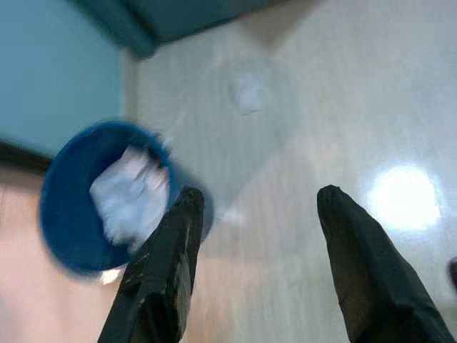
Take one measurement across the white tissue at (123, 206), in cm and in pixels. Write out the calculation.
Real size ≈ 19.6 cm
Endpoints: (103, 228), (159, 168)
Size in pixels = √((159 - 103)² + (228 - 168)²) = 82 px
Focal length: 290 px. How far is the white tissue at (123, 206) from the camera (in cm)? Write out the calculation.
Depth = focal length · real size / size in pixels = 290 · 19.6 / 82 = 69.3 cm
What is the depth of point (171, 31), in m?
0.949
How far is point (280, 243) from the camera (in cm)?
76.0
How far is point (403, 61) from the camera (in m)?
0.748
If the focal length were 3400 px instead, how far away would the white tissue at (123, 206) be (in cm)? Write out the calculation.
Depth = focal length · real size / size in pixels = 3400 · 19.6 / 82 = 812.7 cm
